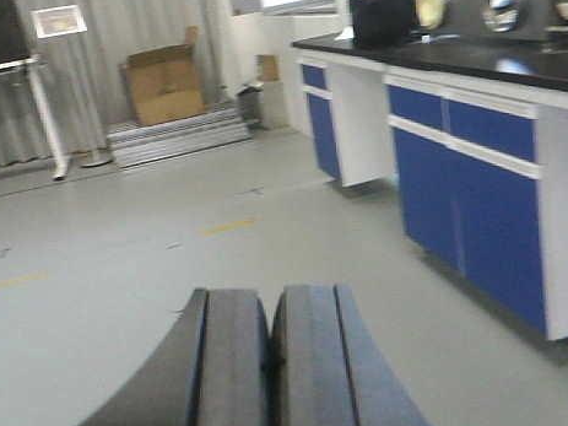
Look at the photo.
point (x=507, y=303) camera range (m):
1.71
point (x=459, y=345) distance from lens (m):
1.72
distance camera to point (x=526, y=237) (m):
1.52
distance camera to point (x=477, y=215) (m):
1.72
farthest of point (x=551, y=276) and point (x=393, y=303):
point (x=393, y=303)
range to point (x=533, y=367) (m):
1.59
